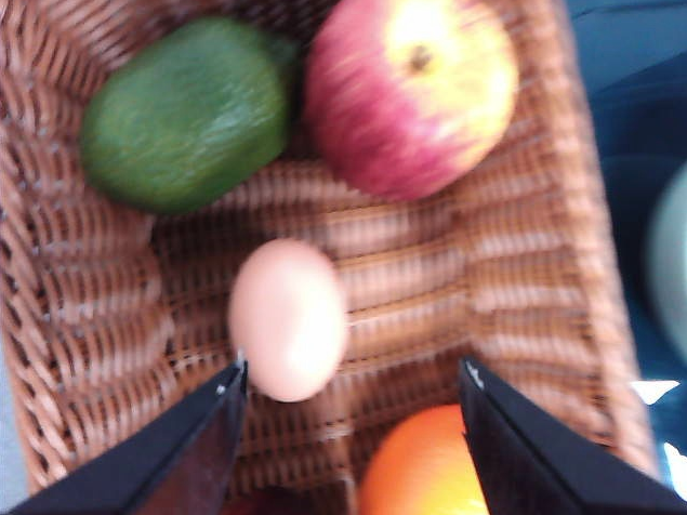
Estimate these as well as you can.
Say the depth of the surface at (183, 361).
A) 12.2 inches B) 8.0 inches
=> B
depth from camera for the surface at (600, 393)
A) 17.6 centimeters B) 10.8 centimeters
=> A
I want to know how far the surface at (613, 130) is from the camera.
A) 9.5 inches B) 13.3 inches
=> A
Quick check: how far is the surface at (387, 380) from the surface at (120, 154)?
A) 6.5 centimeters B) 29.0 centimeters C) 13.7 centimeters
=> C
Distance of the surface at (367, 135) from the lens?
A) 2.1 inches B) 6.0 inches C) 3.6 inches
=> B
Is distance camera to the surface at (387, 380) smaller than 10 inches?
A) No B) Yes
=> B
